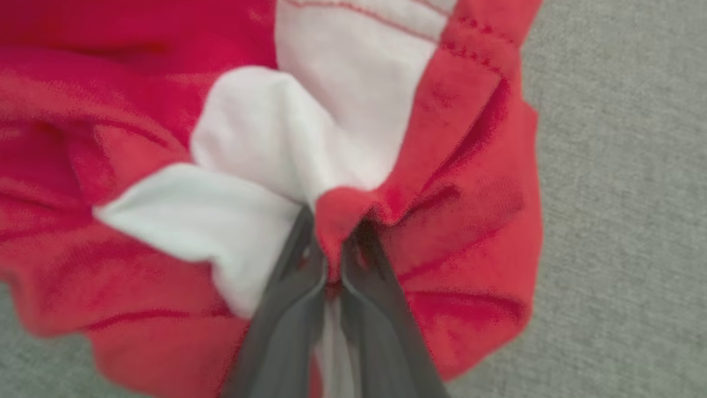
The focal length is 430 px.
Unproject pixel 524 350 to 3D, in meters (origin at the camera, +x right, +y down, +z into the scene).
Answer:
(0.040, 0.036, 0.104)

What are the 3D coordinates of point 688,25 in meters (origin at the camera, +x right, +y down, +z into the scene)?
(0.120, -0.062, 0.156)

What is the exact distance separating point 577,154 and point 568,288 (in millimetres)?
40

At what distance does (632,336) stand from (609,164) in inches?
1.87

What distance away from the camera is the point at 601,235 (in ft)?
0.386

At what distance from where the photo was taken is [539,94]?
13.4cm

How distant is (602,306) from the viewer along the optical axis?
0.363ft

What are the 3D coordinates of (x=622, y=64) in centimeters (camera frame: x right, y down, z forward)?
(8.8, -4.4, 14.4)

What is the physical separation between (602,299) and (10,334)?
144 mm

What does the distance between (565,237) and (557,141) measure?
0.096 feet

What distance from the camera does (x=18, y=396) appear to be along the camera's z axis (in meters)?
0.087

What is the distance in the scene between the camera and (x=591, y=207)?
0.396ft

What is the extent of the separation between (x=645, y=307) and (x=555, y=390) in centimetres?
3.3

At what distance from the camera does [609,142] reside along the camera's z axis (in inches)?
5.12

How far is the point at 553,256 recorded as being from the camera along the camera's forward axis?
0.114 meters

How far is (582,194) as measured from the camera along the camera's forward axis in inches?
4.80

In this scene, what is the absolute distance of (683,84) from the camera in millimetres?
144
